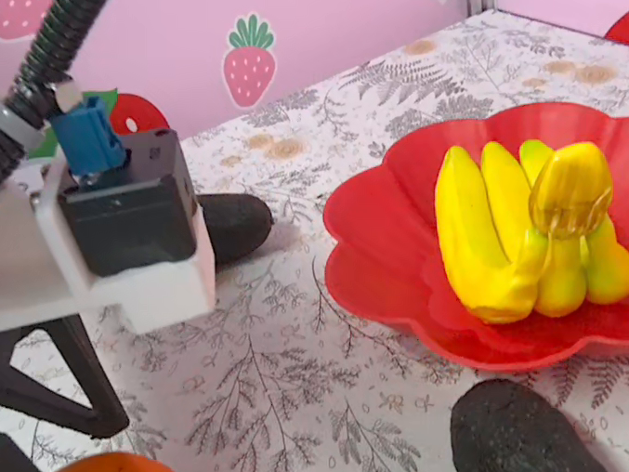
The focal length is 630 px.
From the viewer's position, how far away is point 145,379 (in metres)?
0.40

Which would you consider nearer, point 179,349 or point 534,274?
point 534,274

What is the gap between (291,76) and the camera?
79.7cm

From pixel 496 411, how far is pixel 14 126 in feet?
0.68

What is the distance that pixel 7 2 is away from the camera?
24.96 inches

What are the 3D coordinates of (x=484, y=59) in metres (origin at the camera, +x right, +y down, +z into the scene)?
(0.188, -0.178, 0.697)

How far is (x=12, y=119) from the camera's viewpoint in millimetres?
136

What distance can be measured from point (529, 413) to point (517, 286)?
79mm

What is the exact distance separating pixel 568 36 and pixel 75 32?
2.180ft

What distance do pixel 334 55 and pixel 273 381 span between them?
52.7 cm

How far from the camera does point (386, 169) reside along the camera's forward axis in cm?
45.4

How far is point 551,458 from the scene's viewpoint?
9.38 inches

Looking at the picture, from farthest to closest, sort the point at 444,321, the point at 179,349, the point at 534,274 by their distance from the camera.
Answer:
the point at 179,349 > the point at 444,321 > the point at 534,274

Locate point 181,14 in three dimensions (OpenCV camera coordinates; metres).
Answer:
(-0.142, -0.220, 0.713)

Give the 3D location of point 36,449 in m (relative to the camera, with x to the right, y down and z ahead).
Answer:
(-0.166, 0.122, 0.374)

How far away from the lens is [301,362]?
38.5 cm

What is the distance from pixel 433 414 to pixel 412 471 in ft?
0.12

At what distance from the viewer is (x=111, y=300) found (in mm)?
150

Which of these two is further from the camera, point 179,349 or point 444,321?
point 179,349

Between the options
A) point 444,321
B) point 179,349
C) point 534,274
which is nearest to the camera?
point 534,274

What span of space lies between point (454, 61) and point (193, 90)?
298 millimetres

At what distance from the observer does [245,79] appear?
0.77 meters
